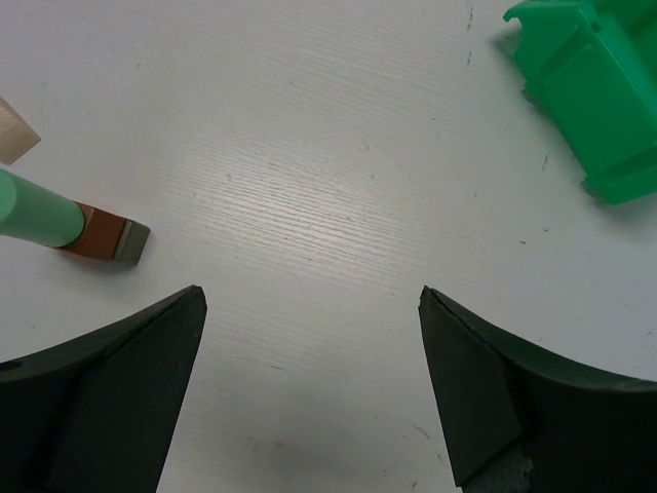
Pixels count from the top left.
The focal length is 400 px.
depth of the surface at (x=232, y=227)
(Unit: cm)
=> It's roughly 29.6 cm from the lens.
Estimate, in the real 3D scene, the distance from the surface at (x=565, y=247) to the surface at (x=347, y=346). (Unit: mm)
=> That's roughly 186 mm.
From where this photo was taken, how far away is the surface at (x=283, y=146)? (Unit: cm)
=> Roughly 30.6 cm.
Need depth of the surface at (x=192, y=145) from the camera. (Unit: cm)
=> Depth: 30.1 cm.
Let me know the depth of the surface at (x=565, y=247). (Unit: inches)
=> I'd estimate 12.2 in.
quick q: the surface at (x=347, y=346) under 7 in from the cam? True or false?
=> False.
